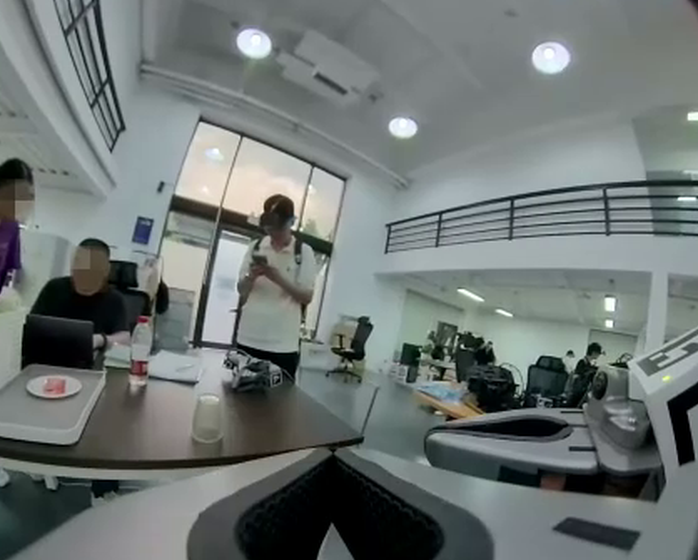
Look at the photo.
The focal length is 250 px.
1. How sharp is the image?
Somewhat soft, with wide-angle distortion.
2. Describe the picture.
A wide-angle view of a bright, high-ceilinged office shows a dark table with a tray, bottle and cup on it, a person standing with a phone, another seated at a laptop, and robot parts in the foreground.
3. How far is the translucent cup at <206, 420> from where the picture was taken? (in m) Round it. Leave out the unit.
0.5
4. Please report how much more distance separates the camera from the spot at <319, 107> than from the dark brown table at <266, 423>. (in m) Round it. Leave out the unit.
4.1
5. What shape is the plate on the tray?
The plate is round.
